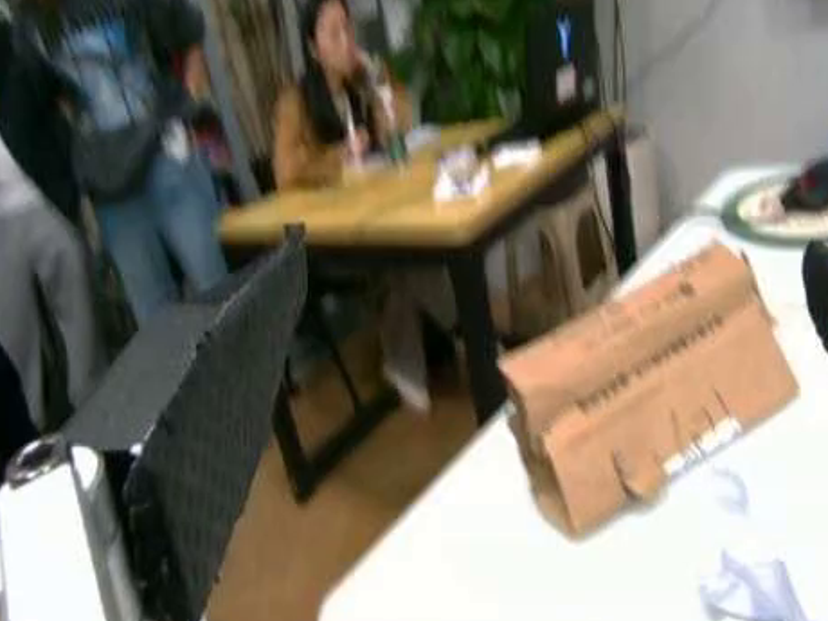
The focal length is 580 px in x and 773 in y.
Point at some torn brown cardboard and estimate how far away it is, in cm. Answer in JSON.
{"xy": [656, 378], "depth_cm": 43.4}
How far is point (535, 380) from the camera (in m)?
0.417
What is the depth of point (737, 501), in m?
0.385
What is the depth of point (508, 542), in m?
0.405
